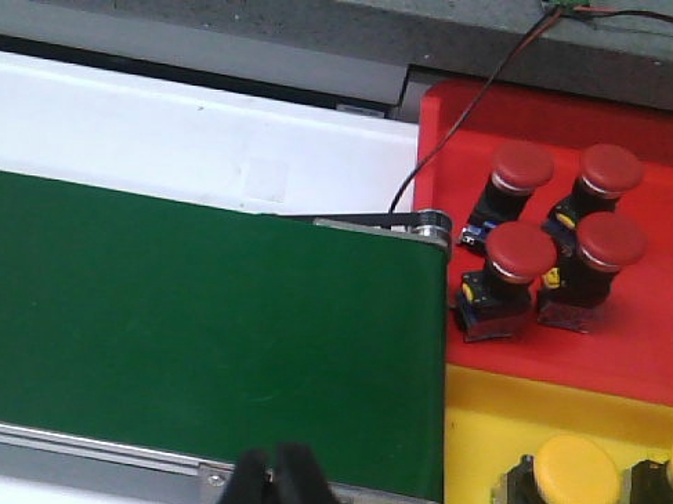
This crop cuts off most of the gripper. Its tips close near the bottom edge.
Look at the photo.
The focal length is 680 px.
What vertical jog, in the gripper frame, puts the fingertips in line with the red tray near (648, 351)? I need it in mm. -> down 101
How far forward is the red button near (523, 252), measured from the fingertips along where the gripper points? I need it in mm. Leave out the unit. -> 262
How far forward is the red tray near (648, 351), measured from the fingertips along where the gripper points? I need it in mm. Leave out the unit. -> 300
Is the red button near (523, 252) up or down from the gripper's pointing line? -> down
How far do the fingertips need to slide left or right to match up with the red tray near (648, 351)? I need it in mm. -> right 234
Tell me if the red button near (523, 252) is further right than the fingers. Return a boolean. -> True
